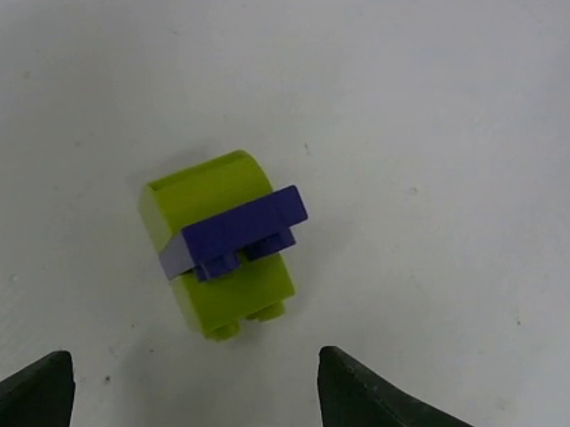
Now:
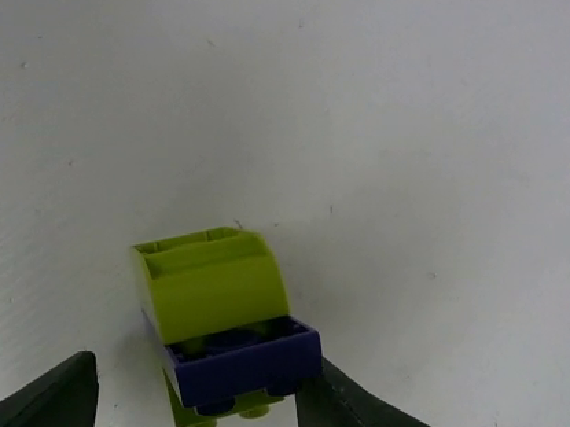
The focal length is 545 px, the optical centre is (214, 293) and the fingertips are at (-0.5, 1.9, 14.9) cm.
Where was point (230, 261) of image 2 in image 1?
[219, 166]
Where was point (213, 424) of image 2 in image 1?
[235, 327]
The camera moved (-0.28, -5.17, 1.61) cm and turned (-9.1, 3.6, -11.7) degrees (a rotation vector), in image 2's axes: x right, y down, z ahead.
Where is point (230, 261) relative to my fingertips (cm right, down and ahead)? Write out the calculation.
Same point in image 1: (219, 166)
Lens distortion: small
Without the rotation = (219, 166) rotated by (9.1, -3.6, 11.7) degrees = (220, 71)
Shift in y = 71 − 261 = -190 px
Pixels from centre = 71 − 293 = -222 px
Depth = (focal length × move down − pixels from centre × move ahead) / shift = (545 × (-5.17) − (-222) × 1.61) / (-190) = (-2817.65 − (-357.42)) / (-190) = -2460.23 / (-190) = 12.9 cm
Right of the camera = (x − centre x) × depth / focal length = (230 − 214) × 12.9 / 545 = 0.4 cm
Down from the camera = (y − centre y) × depth / focal length = (261 − 293) × 12.9 / 545 = -0.8 cm
Offset = (right, down, depth) − fingertips = (0.4, -0.8, 12.9) − (-0.5, 1.9, 14.9) = (0.9, -2.7, -2.0) cm
Between the fingers? no
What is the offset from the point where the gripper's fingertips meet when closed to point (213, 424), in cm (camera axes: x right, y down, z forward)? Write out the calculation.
Same point in image 1: (235, 327)
Lens distortion: small
Without the rotation = (235, 327) rotated by (9.1, -3.6, 11.7) degrees = (202, 241)
Shift in y = 241 − 424 = -183 px
Pixels from centre = 241 − 293 = -52 px
Depth = (focal length × move down − pixels from centre × move ahead) / shift = (545 × (-5.17) − (-52) × 1.61) / (-183) = (-2817.65 − (-83.72)) / (-183) = -2733.93 / (-183) = 14.9 cm
Right of the camera = (x − centre x) × depth / focal length = (213 − 214) × 14.9 / 545 = 0.0 cm
Down from the camera = (y − centre y) × depth / focal length = (424 − 293) × 14.9 / 545 = 3.6 cm
Offset = (right, down, depth) − fingertips = (0.0, 3.6, 14.9) − (-0.5, 1.9, 14.9) = (0.5, 1.7, 0.0) cm
Between the fingers? maybe
